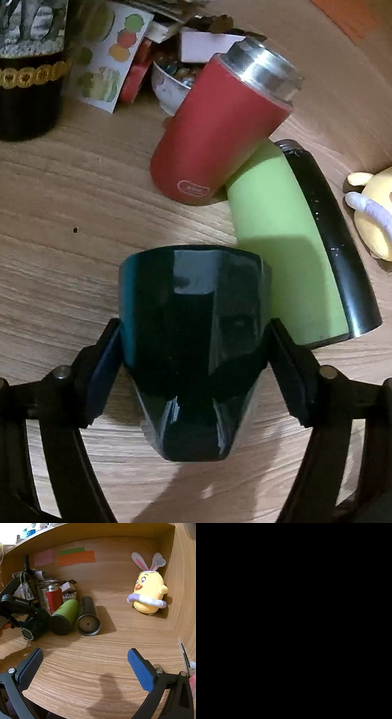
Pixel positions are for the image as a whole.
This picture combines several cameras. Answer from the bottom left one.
what's the real distance the cup at x=35, y=625 to pixel x=121, y=636
(in millimetres) Digits only. 235
Between pixel x=152, y=653 and pixel x=121, y=636, which is at greater depth? pixel x=121, y=636
Which is further into the scene, the cup at x=35, y=625 or pixel x=122, y=546? pixel x=122, y=546
What distance separates pixel x=28, y=613 from the camera (millimetres)? Digits only. 208
I'd like the distance from the camera to pixel x=4, y=602. (in millimetres) Digits only. 138
